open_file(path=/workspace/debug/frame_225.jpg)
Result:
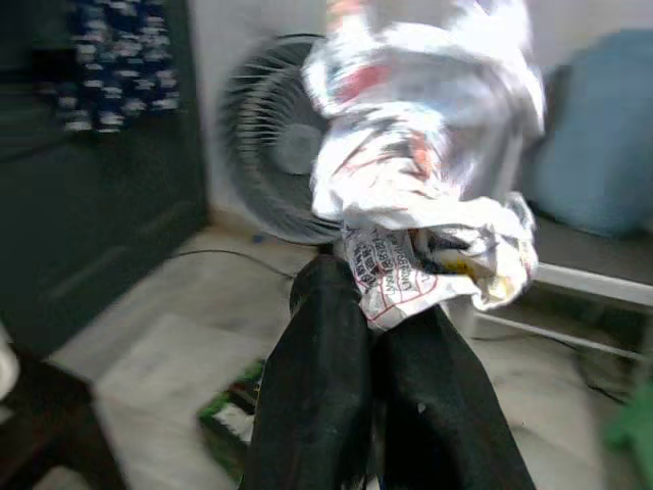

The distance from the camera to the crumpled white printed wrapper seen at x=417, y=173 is 7 centimetres.
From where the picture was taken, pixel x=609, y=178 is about 91 centimetres away.
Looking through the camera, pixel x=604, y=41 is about 92 centimetres away.
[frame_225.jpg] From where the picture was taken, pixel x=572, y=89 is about 92 centimetres away.
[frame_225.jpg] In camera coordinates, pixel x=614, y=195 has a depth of 91 centimetres.
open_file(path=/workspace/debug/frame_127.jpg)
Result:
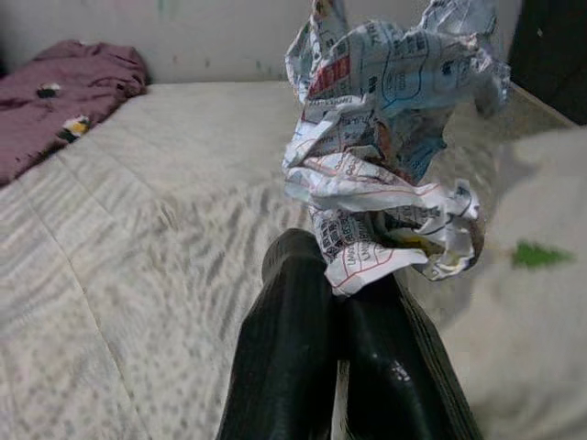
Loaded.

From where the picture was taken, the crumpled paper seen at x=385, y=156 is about 8 centimetres away.
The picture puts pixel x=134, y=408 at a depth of 37 centimetres.
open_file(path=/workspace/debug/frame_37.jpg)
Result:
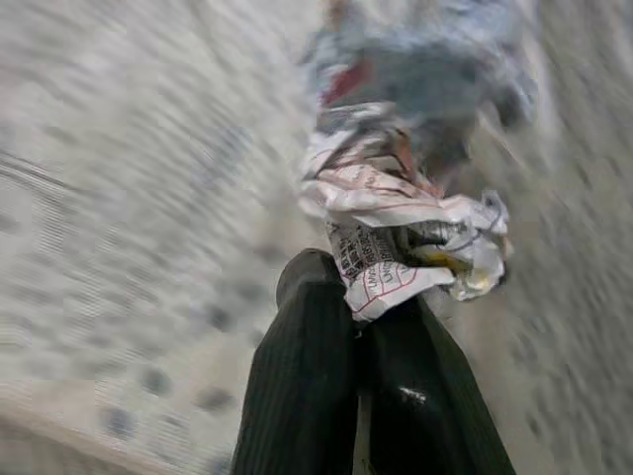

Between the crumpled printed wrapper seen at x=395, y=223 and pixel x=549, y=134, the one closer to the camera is the crumpled printed wrapper seen at x=395, y=223.
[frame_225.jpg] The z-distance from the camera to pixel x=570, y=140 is 93 centimetres.
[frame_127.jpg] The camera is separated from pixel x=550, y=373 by 25 centimetres.
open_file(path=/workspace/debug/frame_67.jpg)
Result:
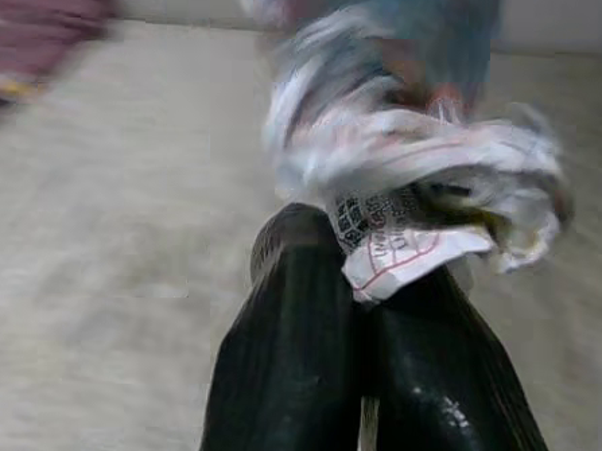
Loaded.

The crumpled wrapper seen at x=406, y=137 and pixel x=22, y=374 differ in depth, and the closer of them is the crumpled wrapper seen at x=406, y=137.
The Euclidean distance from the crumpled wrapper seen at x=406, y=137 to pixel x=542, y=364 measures 56 centimetres.
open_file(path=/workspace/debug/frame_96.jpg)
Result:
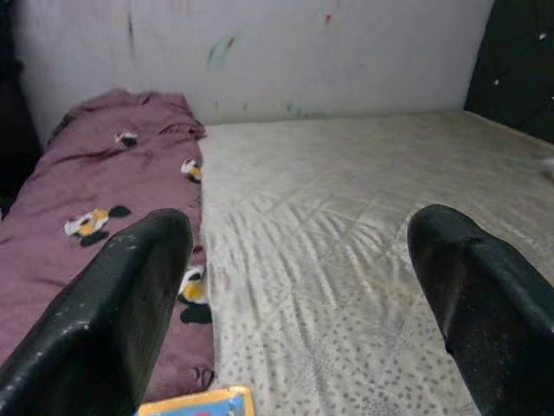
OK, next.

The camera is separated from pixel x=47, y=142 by 126 centimetres.
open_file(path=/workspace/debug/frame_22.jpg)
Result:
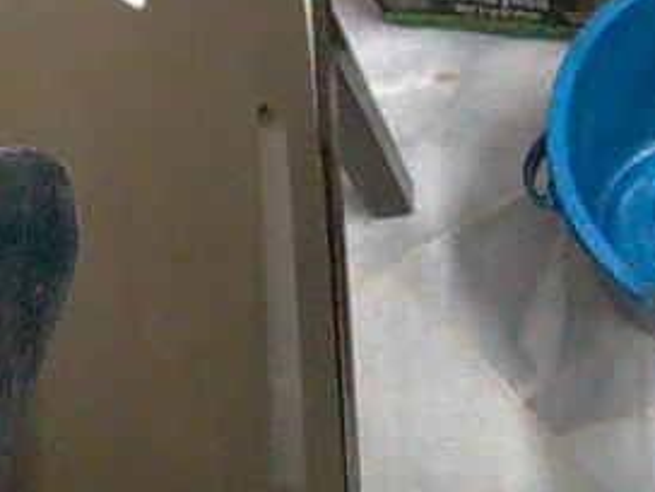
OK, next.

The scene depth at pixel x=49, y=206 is 9 centimetres.
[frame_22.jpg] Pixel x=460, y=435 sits 84 centimetres from the camera.
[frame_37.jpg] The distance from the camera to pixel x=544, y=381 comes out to 11 centimetres.
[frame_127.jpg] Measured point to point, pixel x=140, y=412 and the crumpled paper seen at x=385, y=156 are 39 centimetres apart.
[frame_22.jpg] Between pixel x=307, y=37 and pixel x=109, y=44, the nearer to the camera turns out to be pixel x=109, y=44.
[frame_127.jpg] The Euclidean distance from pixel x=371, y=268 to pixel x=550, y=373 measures 27 centimetres.
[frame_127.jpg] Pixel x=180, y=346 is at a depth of 42 centimetres.
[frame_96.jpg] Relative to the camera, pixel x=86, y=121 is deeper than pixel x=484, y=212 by 25 centimetres.
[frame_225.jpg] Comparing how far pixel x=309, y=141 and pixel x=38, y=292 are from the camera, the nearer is pixel x=309, y=141.
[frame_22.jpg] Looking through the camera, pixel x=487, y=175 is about 89 centimetres away.
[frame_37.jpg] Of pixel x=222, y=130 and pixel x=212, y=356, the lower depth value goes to pixel x=212, y=356.
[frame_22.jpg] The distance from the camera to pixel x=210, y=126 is 30 centimetres.
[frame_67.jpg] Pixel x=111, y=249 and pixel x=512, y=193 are 65 centimetres apart.
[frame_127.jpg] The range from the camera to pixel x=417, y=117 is 9 centimetres.
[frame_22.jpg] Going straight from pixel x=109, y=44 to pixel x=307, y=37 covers 14 centimetres.
